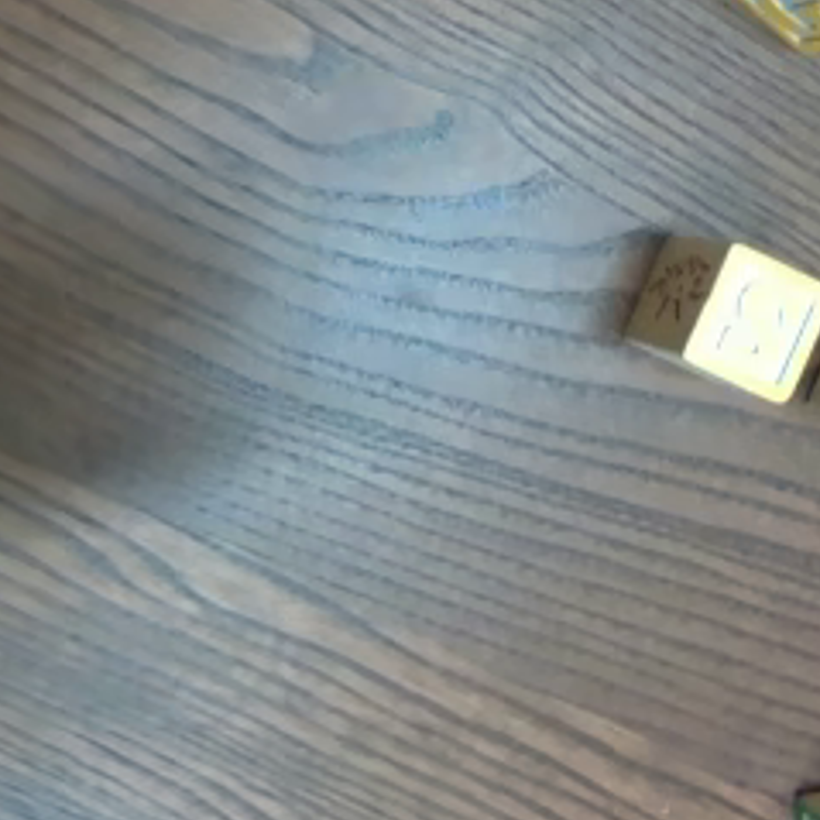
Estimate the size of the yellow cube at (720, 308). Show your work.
Physical span ≈ 4.1 cm
Edge pixels: (648, 278), (813, 346)
Span in the image = √((813 − 648)² + (346 − 278)²) = 178 px
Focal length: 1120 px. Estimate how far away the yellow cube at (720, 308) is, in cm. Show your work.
Depth = focal length × physical span ÷ span in the image = 1120 × 4.1 ÷ 178 = 25.8 cm
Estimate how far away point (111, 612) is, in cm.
27.2
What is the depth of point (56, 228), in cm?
26.3
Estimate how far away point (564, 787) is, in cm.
29.8
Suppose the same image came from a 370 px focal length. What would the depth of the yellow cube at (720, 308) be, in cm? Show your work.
Depth = focal length × physical span ÷ span in the image = 370 × 4.1 ÷ 178 = 8.5 cm
